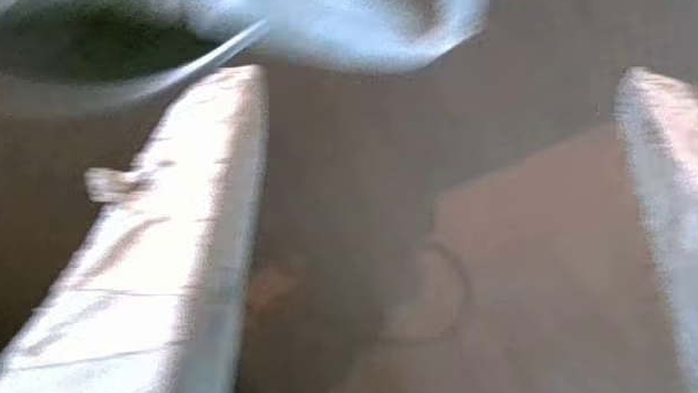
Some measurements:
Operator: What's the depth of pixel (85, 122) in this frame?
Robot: 59.9 cm
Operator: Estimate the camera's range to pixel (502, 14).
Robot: 57.7 cm
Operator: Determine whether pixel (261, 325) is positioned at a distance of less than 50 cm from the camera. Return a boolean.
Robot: false
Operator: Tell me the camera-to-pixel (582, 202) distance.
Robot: 66.0 cm
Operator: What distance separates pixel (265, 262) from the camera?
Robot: 67.8 cm
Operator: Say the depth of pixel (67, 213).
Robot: 64.8 cm
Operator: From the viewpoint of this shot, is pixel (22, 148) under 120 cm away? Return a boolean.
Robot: true
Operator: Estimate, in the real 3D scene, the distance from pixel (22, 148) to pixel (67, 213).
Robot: 6.8 cm
